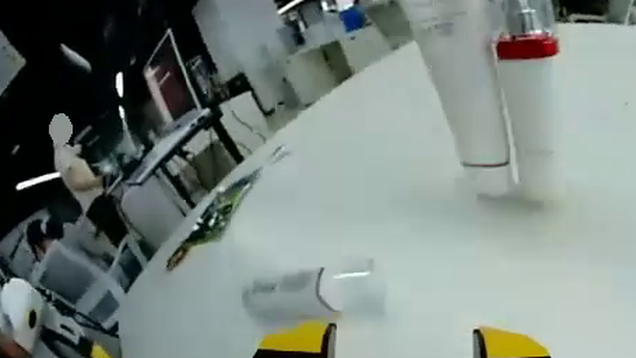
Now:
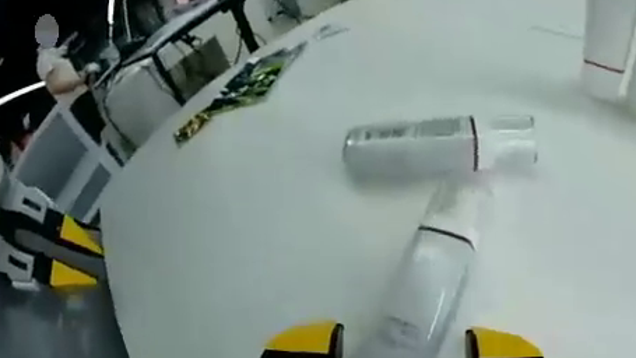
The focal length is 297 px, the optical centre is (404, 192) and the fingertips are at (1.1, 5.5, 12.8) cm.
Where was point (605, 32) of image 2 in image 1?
[470, 124]
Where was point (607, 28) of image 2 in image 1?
[469, 119]
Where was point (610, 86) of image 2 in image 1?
[493, 180]
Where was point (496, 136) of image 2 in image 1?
[339, 283]
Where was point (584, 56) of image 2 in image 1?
[460, 158]
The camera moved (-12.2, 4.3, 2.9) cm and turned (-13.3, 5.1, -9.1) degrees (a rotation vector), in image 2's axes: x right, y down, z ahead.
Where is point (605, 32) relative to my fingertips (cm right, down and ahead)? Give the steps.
Same point in image 1: (470, 124)
Lens distortion: too large to triangulate
Depth by eye ≈ 16.8 cm
Right of the camera ≈ 15.8 cm
Down from the camera ≈ -12.6 cm
From the fingertips = (right, down, depth) - fingertips = (15.8, -12.6, 16.8) - (1.1, 5.5, 12.8) = (14.7, -18.1, 4.0) cm
Between the fingers? no
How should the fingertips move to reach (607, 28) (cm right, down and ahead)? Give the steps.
Same point in image 1: (469, 119)
Lens distortion: too large to triangulate
Depth by eye ≈ 16.4 cm
Right of the camera ≈ 15.7 cm
Down from the camera ≈ -12.7 cm
From the fingertips = (right, down, depth) - fingertips = (15.7, -12.7, 16.4) - (1.1, 5.5, 12.8) = (14.6, -18.2, 3.6) cm
Between the fingers? no
